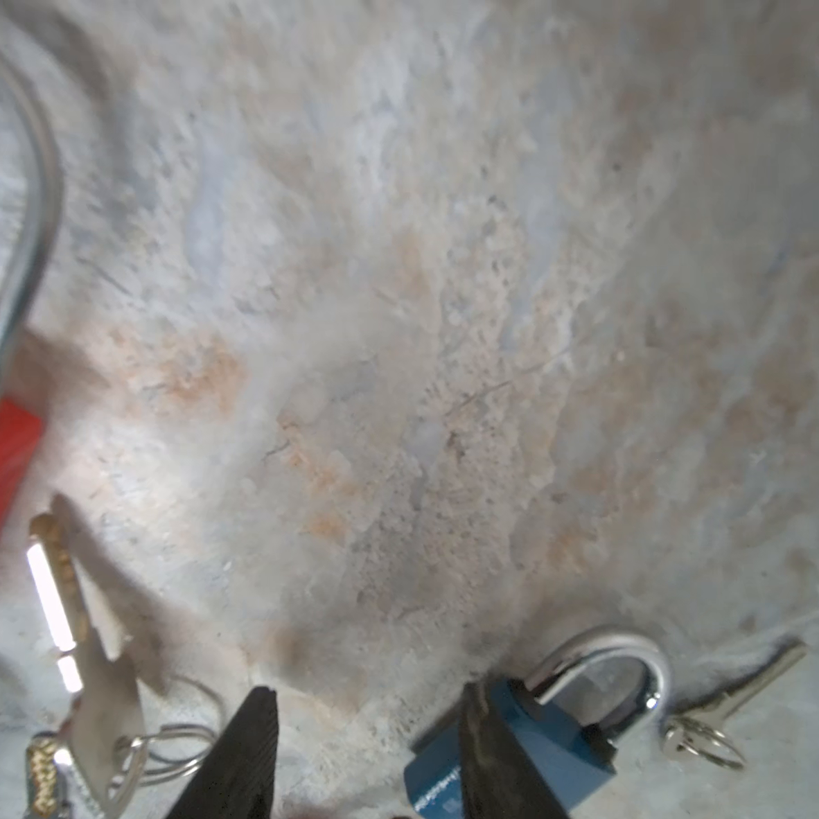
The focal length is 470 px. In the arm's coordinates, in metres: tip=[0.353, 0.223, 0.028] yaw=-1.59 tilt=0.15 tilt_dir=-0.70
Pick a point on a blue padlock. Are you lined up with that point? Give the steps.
Blue padlock: pixel (556, 741)
Spot straight below the gripper: (345, 669)
Offset right in the image ≈ 0.044 m
Offset up in the image ≈ -0.010 m
Image right, in the arm's axes = (cos(yaw), sin(yaw)) = (cos(-1.59), sin(-1.59)) = (-0.019, -1.000)
Image up, in the arm's axes = (-sin(yaw), cos(yaw)) = (1.000, -0.019)
Move = offset right × image right + offset up × image up = 0.044 × (-0.019, -1.000) + (-0.010) × (1.000, -0.019) = (-0.011, -0.044) m
Goal = tip + move = (0.353, 0.223) + (-0.011, -0.044) = (0.342, 0.179) m
Distance to move = √((-0.011)² + (-0.044)²) = 0.045 m
Lined up (within 0.02 m)? 0.045 ≥ 0.02, so no
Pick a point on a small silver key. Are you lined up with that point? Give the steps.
Small silver key: pixel (737, 699)
Spot straight below the gripper: (345, 669)
Offset right in the image ≈ 0.101 m
Offset up in the image ≈ -0.017 m
Image right, in the arm's axes = (cos(yaw), sin(yaw)) = (cos(-1.59), sin(-1.59)) = (-0.019, -1.000)
Image up, in the arm's axes = (-sin(yaw), cos(yaw)) = (1.000, -0.019)
Move = offset right × image right + offset up × image up = 0.101 × (-0.019, -1.000) + (-0.017) × (1.000, -0.019) = (-0.019, -0.101) m
Goal = tip + move = (0.353, 0.223) + (-0.019, -0.101) = (0.334, 0.122) m
Distance to move = √((-0.019)² + (-0.101)²) = 0.103 m
Lined up (within 0.02 m)? 0.103 ≥ 0.02, so no
